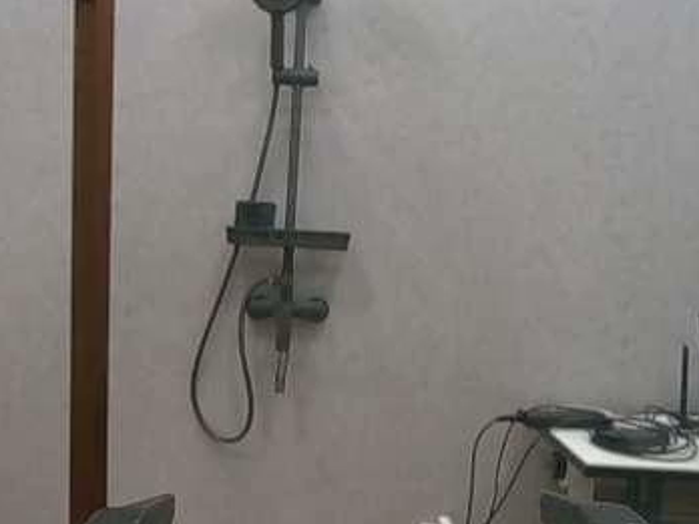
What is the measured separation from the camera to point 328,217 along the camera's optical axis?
188.5 cm

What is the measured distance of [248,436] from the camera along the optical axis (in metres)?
1.887

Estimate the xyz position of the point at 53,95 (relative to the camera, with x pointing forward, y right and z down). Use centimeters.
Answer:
(187.1, -69.6, -38.9)

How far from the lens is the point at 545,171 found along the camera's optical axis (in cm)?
189.2

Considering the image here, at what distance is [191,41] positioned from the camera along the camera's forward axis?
1.875 meters

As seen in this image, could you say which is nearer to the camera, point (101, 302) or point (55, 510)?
point (101, 302)

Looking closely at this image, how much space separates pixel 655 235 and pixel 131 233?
1235mm

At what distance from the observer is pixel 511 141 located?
6.199ft

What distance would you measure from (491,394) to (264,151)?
78.6 centimetres

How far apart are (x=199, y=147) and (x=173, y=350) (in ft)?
1.589

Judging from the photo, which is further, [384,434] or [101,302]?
[384,434]

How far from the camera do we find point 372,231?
1887 mm

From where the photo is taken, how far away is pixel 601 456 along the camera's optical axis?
1.432 m

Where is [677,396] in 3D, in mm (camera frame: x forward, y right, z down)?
(1896, 781, 323)

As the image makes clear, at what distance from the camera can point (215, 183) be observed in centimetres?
187.9

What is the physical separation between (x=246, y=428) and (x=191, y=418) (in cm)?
13.5

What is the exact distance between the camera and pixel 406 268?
1.888 meters

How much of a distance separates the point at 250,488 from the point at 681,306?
111.9cm

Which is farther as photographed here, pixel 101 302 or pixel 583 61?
pixel 583 61

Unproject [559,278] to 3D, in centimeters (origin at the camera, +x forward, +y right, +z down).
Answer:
(189.4, 49.3, 4.1)

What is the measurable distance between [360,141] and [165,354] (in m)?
0.684
